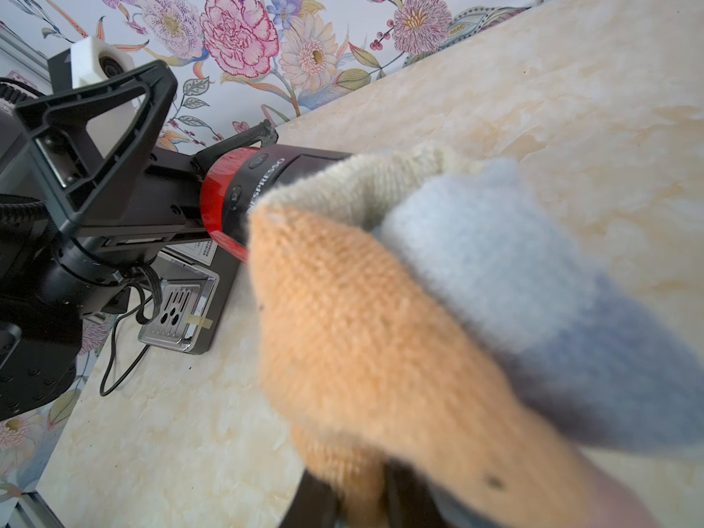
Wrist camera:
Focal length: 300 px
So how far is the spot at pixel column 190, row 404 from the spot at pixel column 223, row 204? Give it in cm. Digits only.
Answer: 35.5
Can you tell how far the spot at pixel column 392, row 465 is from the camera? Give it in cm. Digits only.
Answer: 6.7
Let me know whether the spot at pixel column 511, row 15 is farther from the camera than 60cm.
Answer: No
